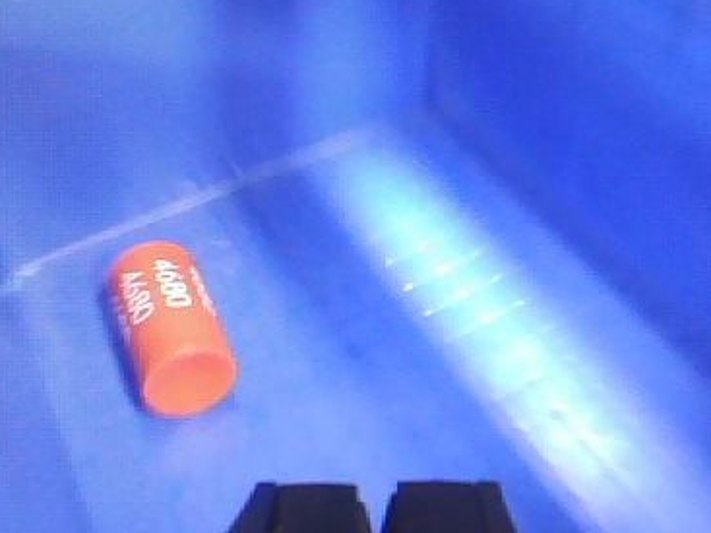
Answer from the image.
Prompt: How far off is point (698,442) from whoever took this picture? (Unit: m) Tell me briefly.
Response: Along the camera's viewing axis, point (698,442) is 0.415 metres out.

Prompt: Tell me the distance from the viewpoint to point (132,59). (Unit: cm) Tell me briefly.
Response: The camera sees point (132,59) at a depth of 50.2 centimetres.

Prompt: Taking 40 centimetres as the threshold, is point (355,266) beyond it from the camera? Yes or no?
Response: Yes.

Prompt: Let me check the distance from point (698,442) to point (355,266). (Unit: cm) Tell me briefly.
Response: From point (698,442) to point (355,266) it is 19.6 centimetres.

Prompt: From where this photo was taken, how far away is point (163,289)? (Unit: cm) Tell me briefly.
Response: Point (163,289) appears at a camera distance of 47.3 centimetres.

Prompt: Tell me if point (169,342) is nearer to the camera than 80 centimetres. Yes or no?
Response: Yes.

